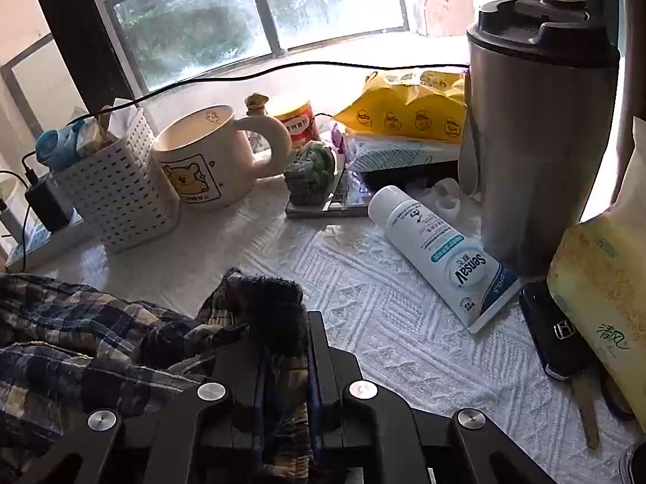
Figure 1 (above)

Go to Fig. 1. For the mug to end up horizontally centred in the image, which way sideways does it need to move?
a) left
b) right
b
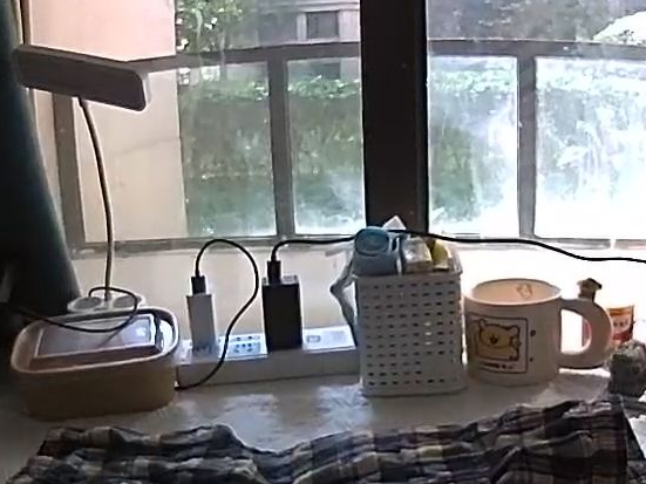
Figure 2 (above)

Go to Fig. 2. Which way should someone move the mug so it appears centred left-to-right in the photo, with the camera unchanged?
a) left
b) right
a
